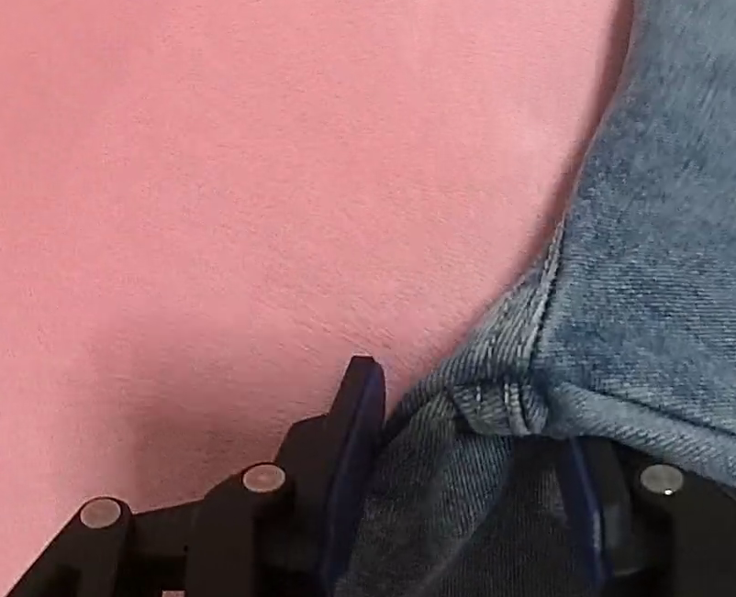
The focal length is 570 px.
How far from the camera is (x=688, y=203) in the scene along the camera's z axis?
118mm

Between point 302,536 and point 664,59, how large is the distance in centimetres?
14.0

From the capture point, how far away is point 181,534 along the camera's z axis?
82mm

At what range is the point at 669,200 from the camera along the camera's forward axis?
119 mm

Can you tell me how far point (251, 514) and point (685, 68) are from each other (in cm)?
14.4

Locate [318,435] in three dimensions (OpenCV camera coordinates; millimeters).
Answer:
(-9, 24, 99)

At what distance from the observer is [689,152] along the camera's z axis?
12.0cm

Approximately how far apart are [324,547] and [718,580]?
0.05 m

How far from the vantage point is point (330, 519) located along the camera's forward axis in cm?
8.1

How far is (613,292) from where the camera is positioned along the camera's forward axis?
0.12 meters

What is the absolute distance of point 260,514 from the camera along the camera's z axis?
0.08 meters

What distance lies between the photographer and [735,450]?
105 millimetres

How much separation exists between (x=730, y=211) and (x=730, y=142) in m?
0.02

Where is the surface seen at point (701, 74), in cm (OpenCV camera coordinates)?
(8.8, -5.9, 12.2)

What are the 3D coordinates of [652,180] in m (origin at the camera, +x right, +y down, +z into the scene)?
(0.067, -0.028, 0.120)

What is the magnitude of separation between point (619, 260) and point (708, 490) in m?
0.06

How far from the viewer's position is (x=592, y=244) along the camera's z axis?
0.12 meters
